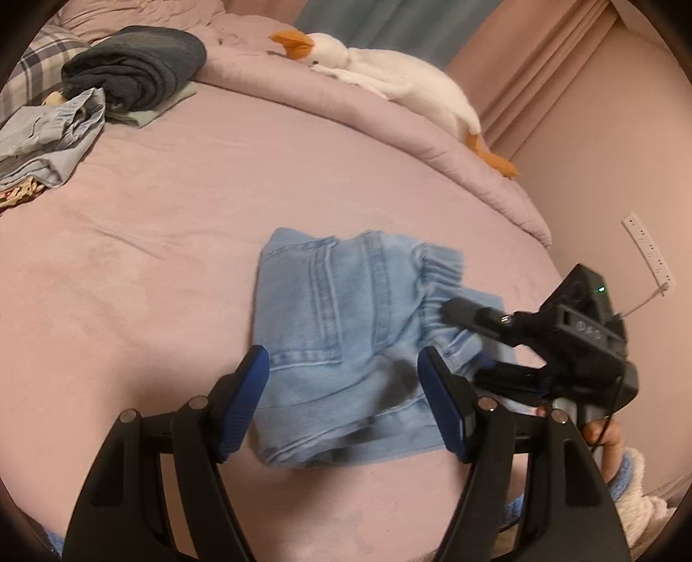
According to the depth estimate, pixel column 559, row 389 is 13.7 centimeters from the camera.
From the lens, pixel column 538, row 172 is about 117.8 centimeters away.
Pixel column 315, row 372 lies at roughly 14.3 centimeters from the camera.
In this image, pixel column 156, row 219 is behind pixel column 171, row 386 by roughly 5.5 centimeters.
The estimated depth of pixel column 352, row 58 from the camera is 59.3 centimeters.
